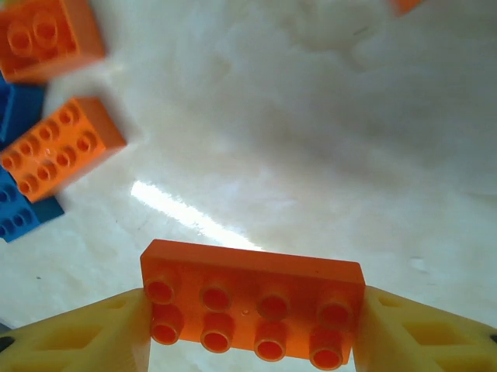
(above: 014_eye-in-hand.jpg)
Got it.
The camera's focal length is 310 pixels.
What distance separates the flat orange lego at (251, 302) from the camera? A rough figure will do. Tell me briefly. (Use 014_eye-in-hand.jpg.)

The depth is 8 centimetres.

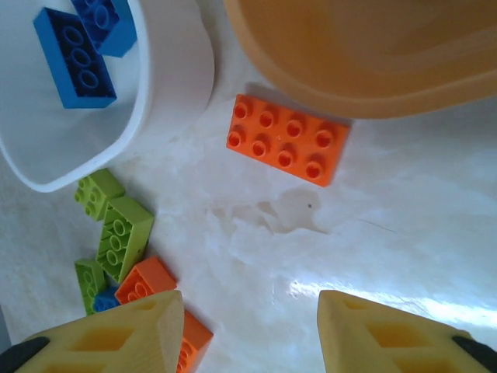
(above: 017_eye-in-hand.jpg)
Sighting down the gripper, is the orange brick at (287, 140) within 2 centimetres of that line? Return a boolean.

False

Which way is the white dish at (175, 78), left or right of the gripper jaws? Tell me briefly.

Going by the photo, left.

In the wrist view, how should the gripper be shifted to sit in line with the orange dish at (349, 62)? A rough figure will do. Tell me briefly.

5 centimetres right and 6 centimetres up in the tool frame.

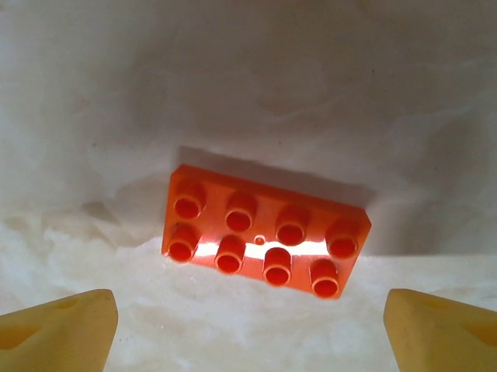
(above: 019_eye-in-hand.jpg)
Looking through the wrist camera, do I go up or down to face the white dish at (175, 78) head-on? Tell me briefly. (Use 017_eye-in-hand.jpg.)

In the picture, up.

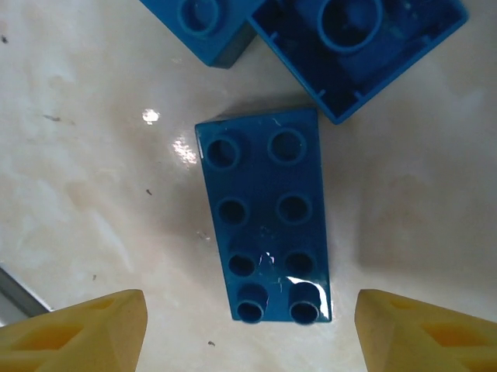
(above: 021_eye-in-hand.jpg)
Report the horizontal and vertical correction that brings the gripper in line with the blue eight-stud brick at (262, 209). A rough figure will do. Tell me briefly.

0 centimetres right and 3 centimetres up, then it's aligned.

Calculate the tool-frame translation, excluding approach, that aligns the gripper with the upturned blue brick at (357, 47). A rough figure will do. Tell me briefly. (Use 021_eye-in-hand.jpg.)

You'd go 2 centimetres right and 7 centimetres up.

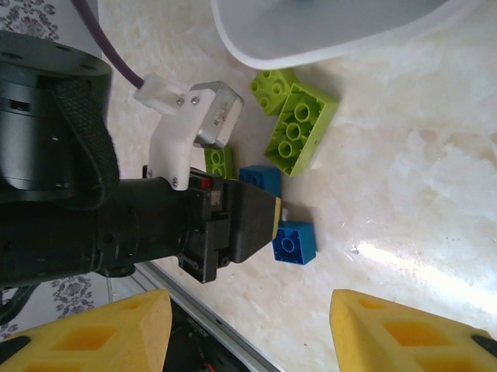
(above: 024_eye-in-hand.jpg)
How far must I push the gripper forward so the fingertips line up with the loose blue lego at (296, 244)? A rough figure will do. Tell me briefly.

It's 14 centimetres.

